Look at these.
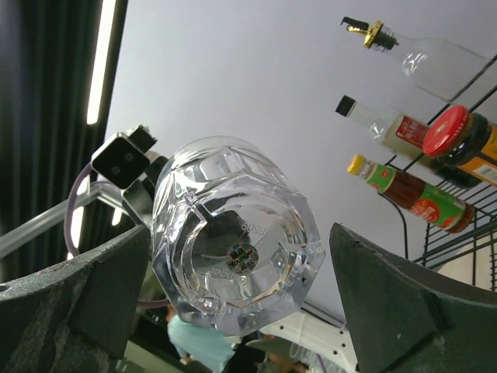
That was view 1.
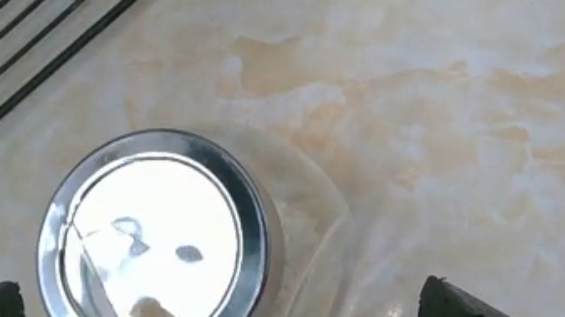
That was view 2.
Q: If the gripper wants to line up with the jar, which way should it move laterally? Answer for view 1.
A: Right
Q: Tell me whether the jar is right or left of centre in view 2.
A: Left
